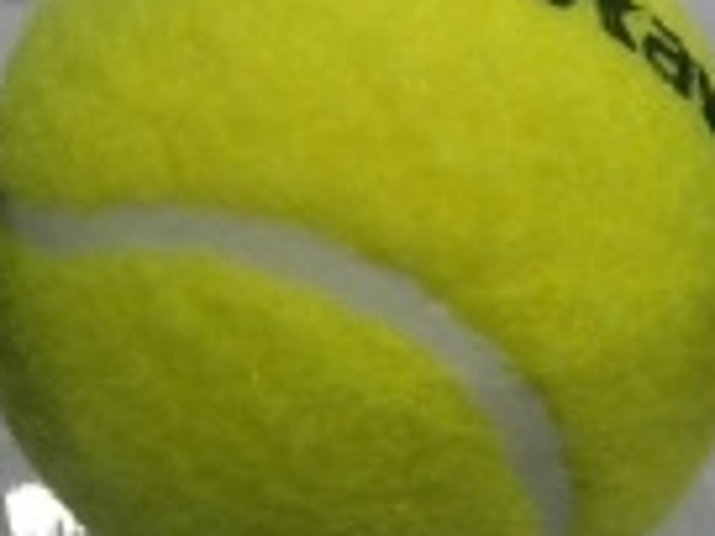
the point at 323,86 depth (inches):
2.5
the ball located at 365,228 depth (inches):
2.5
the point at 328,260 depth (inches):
2.5
